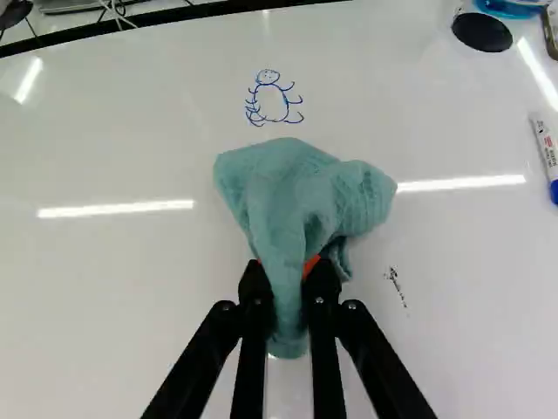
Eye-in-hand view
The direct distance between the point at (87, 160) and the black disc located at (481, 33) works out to 0.572 meters.
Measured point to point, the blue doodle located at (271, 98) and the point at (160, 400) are 0.302 meters apart.
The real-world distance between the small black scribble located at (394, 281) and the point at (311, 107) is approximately 0.225 meters.
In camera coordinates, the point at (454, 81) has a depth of 0.268 meters.
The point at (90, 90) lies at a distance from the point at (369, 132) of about 0.397 meters.
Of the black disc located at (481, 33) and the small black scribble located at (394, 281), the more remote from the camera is the black disc.
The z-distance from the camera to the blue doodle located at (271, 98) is 0.273 meters.
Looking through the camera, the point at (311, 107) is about 0.265 meters away.
